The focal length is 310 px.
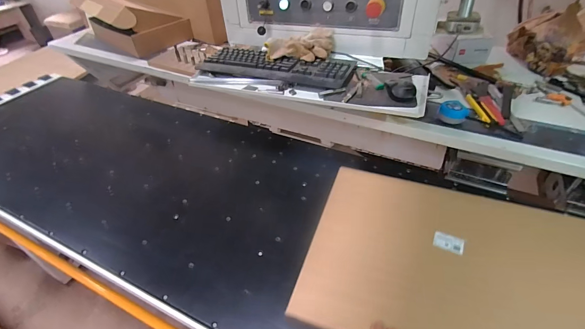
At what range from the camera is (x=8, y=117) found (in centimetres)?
106.5

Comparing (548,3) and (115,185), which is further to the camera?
(548,3)

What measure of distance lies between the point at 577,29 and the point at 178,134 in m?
1.197

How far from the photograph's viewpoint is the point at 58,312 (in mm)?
1406

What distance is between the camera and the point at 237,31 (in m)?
0.951

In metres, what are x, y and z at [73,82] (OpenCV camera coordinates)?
(-0.901, -0.337, 1.258)

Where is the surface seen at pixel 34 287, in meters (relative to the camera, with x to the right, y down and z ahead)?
(-1.230, 0.589, 1.460)

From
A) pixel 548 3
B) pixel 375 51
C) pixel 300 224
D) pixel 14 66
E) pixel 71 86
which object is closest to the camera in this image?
pixel 300 224

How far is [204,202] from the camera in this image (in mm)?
797

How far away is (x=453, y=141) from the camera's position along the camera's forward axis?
76.9 centimetres

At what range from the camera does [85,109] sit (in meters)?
1.094

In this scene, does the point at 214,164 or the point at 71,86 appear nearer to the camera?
the point at 214,164

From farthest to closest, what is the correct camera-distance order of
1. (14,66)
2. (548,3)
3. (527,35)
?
(548,3) → (14,66) → (527,35)

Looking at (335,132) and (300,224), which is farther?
(335,132)

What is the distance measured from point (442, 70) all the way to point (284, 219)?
2.320 feet

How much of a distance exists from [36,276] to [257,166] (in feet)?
4.540

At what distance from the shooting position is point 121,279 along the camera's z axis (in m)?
0.645

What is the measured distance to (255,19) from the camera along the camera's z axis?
899 millimetres

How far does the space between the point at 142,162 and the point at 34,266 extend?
1.152 m

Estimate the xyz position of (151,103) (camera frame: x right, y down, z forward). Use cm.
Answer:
(-51.8, -22.5, 112.4)

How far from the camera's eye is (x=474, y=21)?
0.763 meters

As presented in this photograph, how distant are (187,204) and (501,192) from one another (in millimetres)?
808

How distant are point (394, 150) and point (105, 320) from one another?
146.0 centimetres
